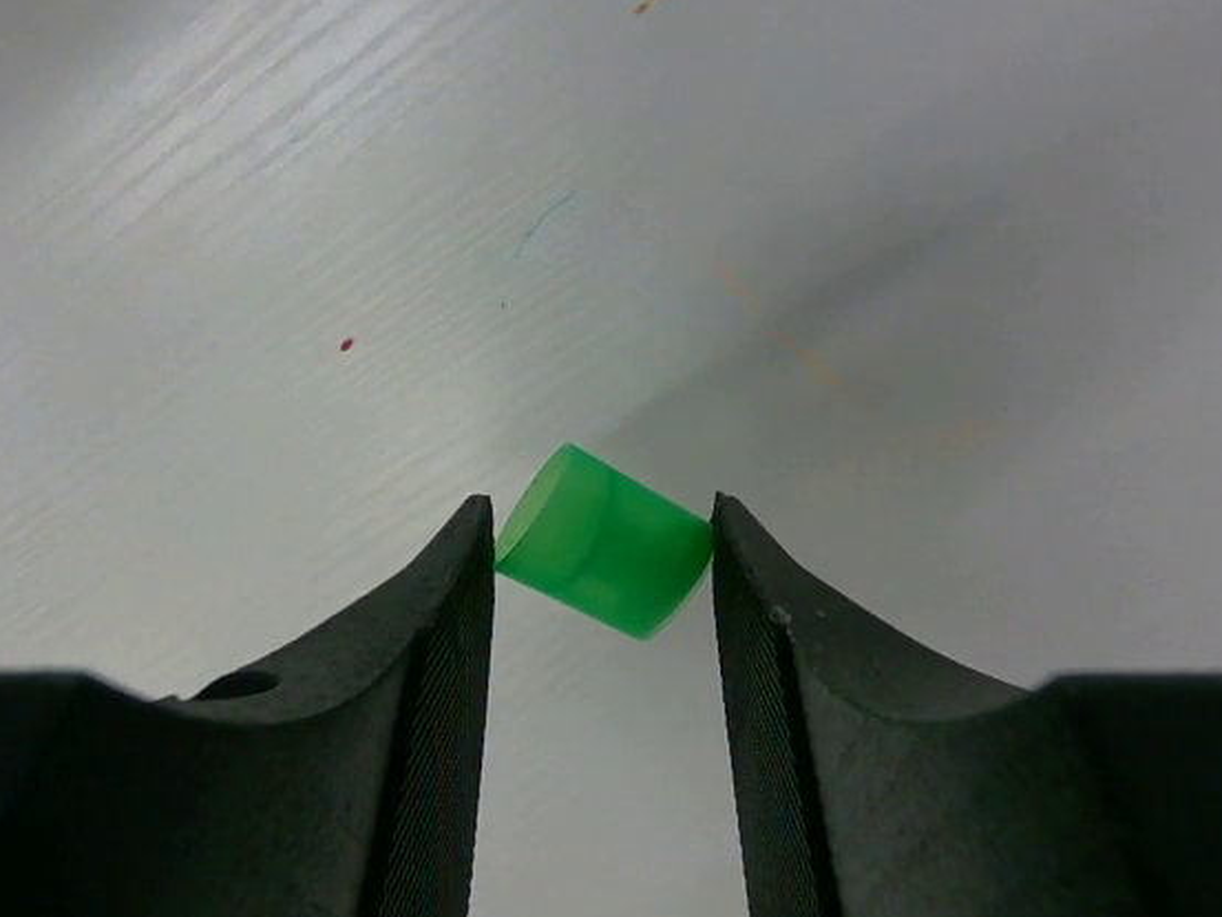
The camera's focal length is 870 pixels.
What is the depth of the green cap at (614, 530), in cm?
15.4
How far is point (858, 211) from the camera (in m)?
0.181
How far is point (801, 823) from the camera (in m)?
0.075
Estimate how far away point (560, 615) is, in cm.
20.8
